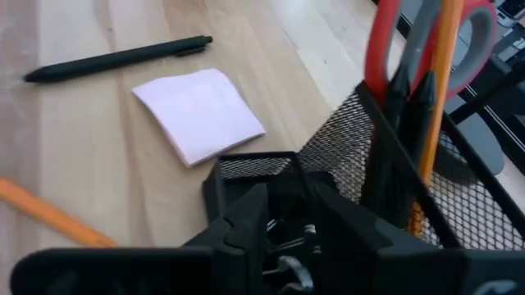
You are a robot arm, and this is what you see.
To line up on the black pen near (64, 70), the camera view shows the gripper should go up.
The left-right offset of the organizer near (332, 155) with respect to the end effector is 2.7 cm right.
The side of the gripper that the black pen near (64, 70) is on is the left.
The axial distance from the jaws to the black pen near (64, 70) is 7.7 cm.
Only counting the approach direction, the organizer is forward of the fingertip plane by 4.0 cm.
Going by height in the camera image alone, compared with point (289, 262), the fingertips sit higher.
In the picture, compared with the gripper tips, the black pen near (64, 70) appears higher.
